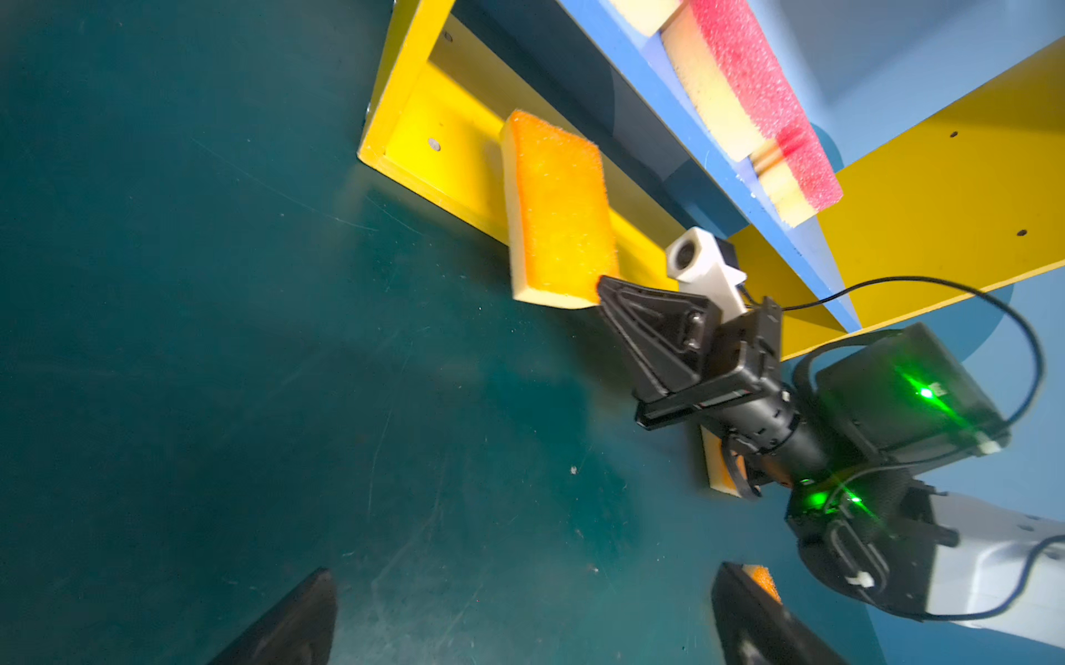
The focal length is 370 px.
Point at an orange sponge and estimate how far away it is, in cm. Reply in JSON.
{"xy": [563, 250], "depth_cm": 22.1}
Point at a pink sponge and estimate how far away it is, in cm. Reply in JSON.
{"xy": [723, 59], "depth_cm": 21.1}
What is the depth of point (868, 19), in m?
0.405
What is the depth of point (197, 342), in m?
0.151
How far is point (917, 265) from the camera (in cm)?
37.9
